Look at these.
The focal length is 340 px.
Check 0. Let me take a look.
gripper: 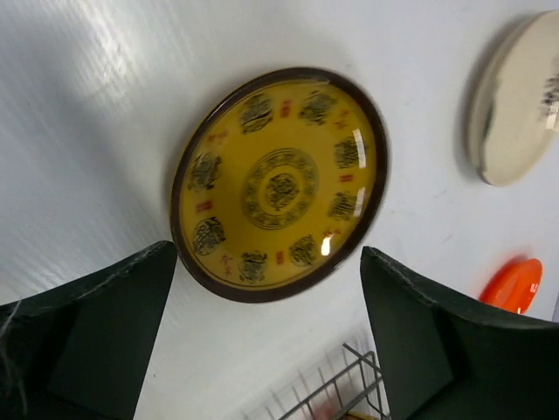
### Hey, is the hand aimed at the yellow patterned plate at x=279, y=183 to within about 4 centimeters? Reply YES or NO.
YES

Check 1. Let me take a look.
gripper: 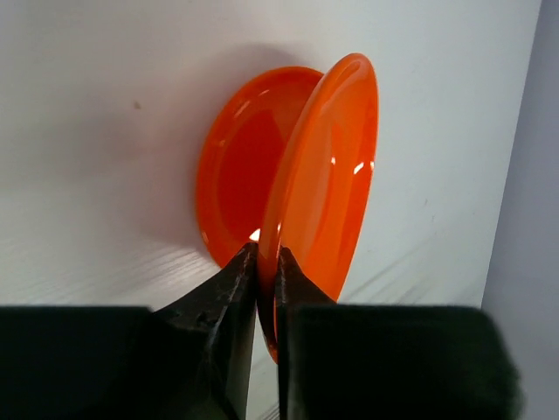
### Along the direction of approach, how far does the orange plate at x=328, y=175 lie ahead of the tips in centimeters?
7.7

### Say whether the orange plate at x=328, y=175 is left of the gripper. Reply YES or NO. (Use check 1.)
NO

